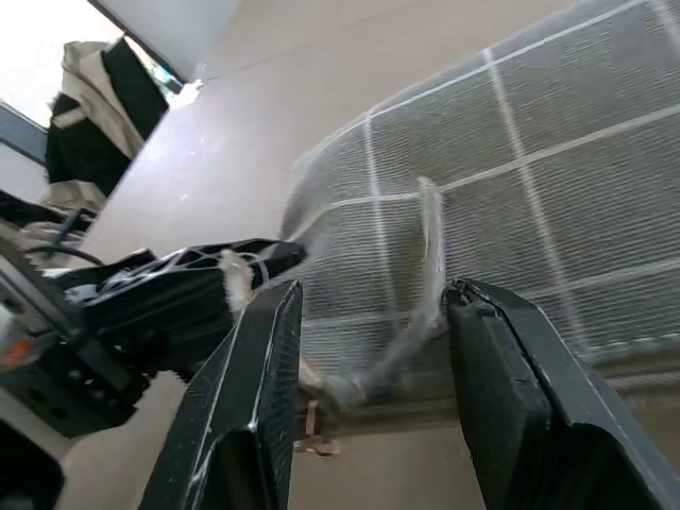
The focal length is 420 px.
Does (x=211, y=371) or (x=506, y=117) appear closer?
(x=211, y=371)

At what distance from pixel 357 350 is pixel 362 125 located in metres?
0.071

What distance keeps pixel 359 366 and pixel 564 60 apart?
0.094 metres

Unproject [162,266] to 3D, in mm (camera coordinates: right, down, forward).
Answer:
(-51, 4, 124)

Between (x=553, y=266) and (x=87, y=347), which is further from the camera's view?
(x=87, y=347)

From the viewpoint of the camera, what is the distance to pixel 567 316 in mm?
87

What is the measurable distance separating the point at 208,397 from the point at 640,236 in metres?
0.087

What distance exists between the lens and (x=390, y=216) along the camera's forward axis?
116mm

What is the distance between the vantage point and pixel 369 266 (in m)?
0.113

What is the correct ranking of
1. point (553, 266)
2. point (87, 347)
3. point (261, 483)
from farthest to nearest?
point (87, 347)
point (553, 266)
point (261, 483)

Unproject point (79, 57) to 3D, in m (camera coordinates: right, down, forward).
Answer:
(-0.546, -0.415, 0.894)

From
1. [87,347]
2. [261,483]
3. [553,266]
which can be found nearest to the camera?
[261,483]

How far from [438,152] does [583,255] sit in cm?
4.7

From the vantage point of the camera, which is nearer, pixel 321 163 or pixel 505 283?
pixel 505 283

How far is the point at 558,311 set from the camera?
3.49 inches

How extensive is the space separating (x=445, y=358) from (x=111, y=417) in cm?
10.5

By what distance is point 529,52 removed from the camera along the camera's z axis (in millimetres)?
114

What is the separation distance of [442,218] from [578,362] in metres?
0.056

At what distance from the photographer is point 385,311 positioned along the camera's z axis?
4.21 inches

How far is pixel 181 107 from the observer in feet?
1.654

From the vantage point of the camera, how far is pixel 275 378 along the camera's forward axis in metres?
0.067

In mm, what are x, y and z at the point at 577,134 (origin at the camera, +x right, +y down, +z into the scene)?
(58, -28, 100)

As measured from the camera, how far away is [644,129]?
9.2 cm
